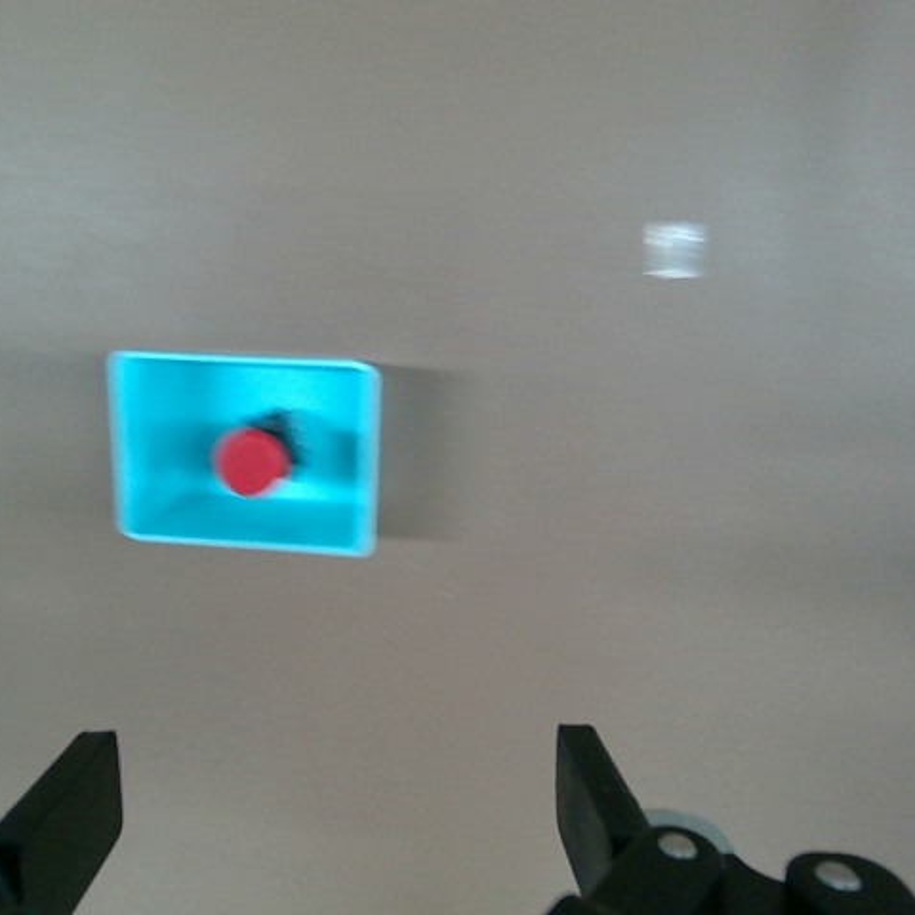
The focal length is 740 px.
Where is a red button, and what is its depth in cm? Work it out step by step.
Location: (248, 462)
Edge pixels: (226, 486), (275, 437)
Size in pixels = √((275 − 226)² + (486 − 437)²) = 69 px
Physical size ≈ 3.8 cm
Depth = focal length × physical size ÷ size in pixels = 740 × 3.8 ÷ 69 = 40.8 cm
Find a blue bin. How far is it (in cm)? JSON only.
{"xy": [145, 469], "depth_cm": 44.1}
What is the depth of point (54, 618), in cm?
52.0
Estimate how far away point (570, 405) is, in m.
0.452
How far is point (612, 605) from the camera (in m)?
0.480
